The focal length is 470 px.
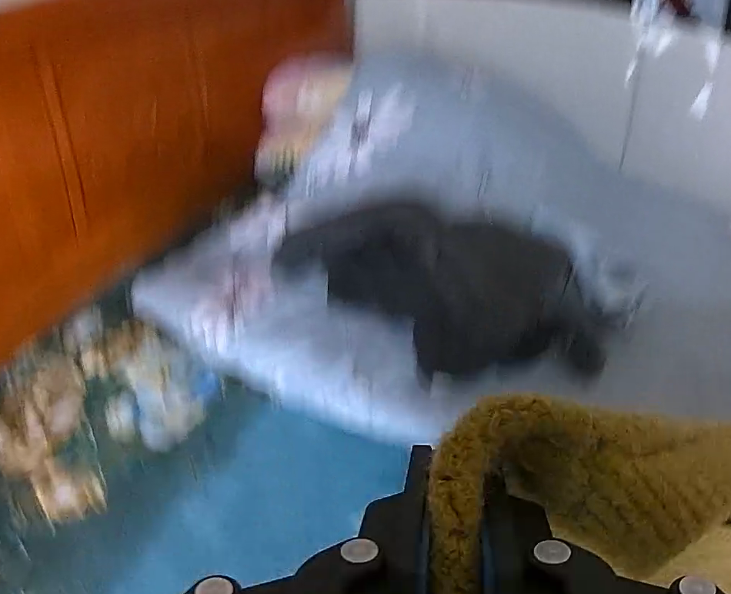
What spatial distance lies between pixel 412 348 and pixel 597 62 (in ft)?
3.793

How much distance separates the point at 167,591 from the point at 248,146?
102.4cm

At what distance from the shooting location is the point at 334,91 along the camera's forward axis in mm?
1058

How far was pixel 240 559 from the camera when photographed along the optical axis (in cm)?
43.9

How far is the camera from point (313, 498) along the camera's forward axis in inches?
19.73

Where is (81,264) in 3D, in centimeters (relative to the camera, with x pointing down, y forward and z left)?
(-7.0, 80.3, 55.6)

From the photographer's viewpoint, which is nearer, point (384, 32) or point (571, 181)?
point (571, 181)

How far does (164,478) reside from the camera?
1.766ft

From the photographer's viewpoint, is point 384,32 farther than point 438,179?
Yes

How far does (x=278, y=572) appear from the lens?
0.426m

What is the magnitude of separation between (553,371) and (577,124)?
105.4 cm

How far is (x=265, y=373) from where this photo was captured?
0.624 m

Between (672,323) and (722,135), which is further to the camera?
(722,135)

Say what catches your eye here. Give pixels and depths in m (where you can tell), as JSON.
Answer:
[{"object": "pale blue quilt", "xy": [494, 139], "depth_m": 0.976}, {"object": "orange-brown headboard", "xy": [55, 162], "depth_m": 0.702}, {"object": "bed", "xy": [255, 485], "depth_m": 0.520}, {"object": "dark garment", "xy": [471, 285], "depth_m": 0.618}, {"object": "mustard knit sweater", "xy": [671, 485]}]

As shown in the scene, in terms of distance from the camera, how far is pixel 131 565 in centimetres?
43.2

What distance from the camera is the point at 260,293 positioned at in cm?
73.2

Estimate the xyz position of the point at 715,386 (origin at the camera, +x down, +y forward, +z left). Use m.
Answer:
(0.126, 0.542, -0.501)

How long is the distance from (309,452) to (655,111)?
1.342 m
